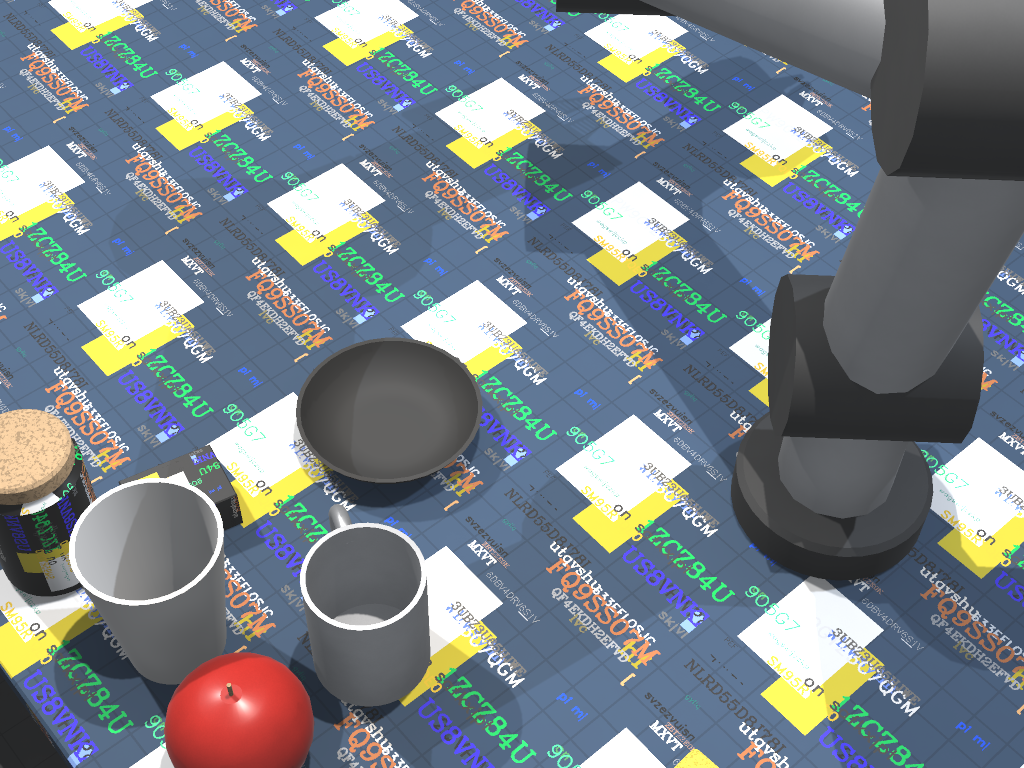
Please compute the straight-line distance between the mug at [366, 593] and the cup at [153, 561]. I need it in centimetres. Digits only.
13.0
I'm wondering how far the jar at [40, 501] is from the bowl at [389, 410]. I need it in centimetres. Digits only.
25.5
Say whether the surface at [762, 748] is located less than 39 centimetres from the camera that shot this. (Y/N)
N
How far is the cup at [153, 561] from me, looking through this camera? I need it in centimetres. Digits only.
89.8
What is the distance between the camera and the jar at [40, 501]? I need it in centimetres. Digits only.
86.0
For this image, determine the depth of the surface at [828, 147]. I need it in centimetres. Digits only.
121.5
Distance of the mug at [366, 593] from the lens? I need it in centimetres. Digits only.
91.9
